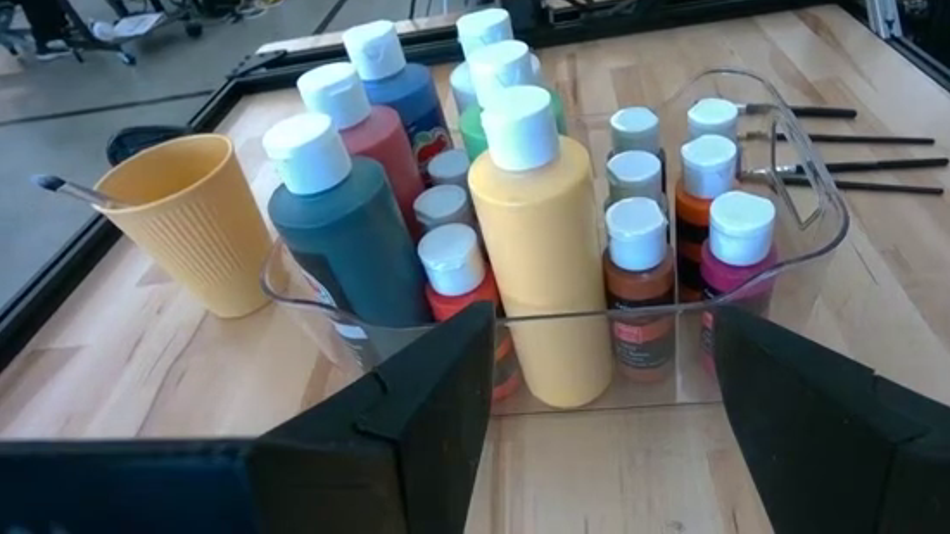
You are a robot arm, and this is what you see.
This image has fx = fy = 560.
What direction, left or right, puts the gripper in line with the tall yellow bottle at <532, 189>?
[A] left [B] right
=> A
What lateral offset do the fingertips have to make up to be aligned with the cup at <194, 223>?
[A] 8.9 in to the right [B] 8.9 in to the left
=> B
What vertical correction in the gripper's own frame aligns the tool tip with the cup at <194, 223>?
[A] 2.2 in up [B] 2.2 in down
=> B
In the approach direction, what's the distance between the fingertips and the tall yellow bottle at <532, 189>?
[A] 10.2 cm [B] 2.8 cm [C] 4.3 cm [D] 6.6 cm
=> A
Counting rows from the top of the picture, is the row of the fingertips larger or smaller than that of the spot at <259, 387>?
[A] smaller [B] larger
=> A
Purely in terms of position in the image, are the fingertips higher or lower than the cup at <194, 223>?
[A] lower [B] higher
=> A
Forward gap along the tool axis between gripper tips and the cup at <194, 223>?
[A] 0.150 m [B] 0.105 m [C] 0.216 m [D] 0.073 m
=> C
